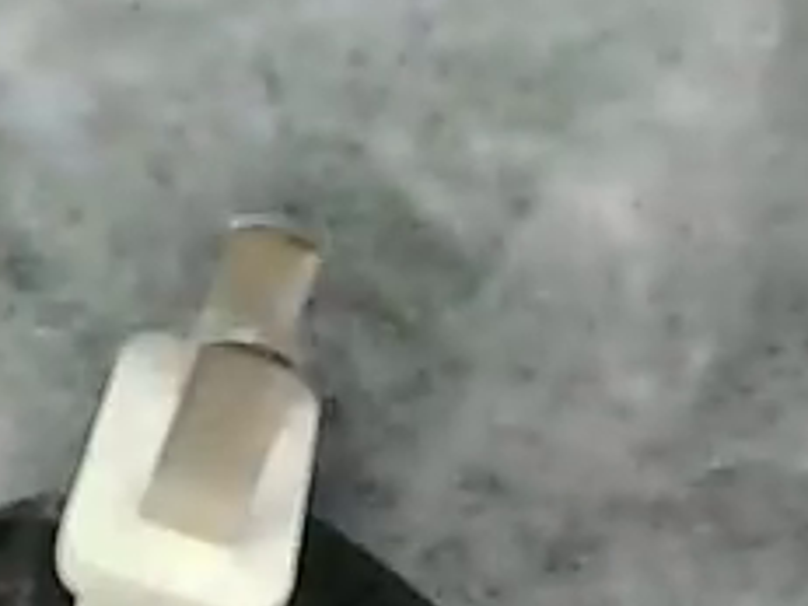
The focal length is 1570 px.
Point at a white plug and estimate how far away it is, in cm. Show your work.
Location: (190, 499)
Edges: (65, 513), (299, 552)
Size in the image = sqrt((299 - 65)^2 + (552 - 513)^2) = 237 px
Physical size ≈ 1.6 cm
Distance from the camera = focal length * physical size / size in the image = 1570 * 1.6 / 237 = 10.6 cm
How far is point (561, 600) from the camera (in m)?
0.119
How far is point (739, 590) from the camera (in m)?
0.119
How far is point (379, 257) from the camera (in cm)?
10.6
